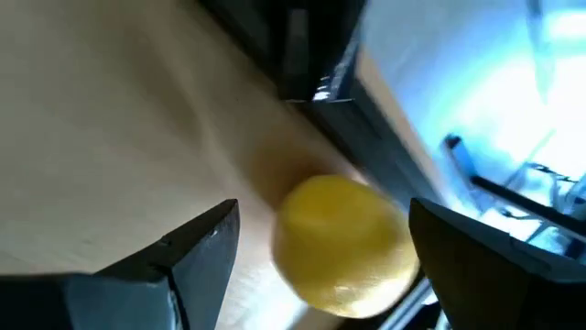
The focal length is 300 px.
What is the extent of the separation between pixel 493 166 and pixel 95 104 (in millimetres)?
1829

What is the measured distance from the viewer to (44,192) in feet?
0.318

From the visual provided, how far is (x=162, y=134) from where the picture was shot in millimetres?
106

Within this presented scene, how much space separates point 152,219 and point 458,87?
135.5 centimetres

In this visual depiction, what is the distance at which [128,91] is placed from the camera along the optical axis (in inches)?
3.80

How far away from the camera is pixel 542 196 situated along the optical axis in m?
2.021

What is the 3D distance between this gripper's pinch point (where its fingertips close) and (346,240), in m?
0.013

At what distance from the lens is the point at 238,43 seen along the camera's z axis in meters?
0.106

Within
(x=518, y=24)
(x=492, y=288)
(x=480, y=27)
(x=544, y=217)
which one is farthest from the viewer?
(x=544, y=217)

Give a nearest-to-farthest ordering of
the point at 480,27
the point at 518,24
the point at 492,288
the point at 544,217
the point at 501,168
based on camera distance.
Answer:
the point at 492,288, the point at 480,27, the point at 518,24, the point at 544,217, the point at 501,168

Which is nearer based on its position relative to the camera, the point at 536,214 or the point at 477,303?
the point at 477,303

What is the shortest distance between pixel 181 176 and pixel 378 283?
8.4cm

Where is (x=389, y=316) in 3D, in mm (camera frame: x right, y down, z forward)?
(61, 96, 187)

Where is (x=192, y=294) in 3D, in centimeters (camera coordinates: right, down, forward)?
(-2.4, 3.1, 7.1)

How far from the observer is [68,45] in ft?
0.281

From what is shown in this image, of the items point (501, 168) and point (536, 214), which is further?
point (501, 168)

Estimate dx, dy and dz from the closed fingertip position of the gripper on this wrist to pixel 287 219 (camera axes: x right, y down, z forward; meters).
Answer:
(-0.012, 0.003, 0.010)

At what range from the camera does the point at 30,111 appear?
0.287 feet

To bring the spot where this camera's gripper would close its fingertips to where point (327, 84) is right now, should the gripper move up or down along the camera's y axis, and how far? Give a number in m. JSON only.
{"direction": "up", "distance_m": 0.046}

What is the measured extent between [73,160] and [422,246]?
117mm

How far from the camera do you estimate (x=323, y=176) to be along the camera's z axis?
132 mm

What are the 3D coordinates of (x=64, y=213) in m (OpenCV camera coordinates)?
(-0.078, 0.017, 0.102)

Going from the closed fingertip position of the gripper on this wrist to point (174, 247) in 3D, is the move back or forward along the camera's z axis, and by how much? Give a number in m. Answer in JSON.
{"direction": "back", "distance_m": 0.039}

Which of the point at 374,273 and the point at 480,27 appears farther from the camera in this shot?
the point at 480,27

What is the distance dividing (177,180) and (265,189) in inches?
1.48

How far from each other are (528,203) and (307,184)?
69.73 inches

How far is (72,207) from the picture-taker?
0.102 m
